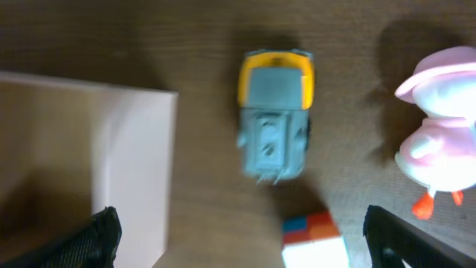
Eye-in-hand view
- In which direction and by how much should the end effector translate sideways to align with the pink hat at (454, 59)?
- right: 14.9 cm
- in gripper-cam coordinates, is the pink hat at (454, 59) an up move or a down move?
- up
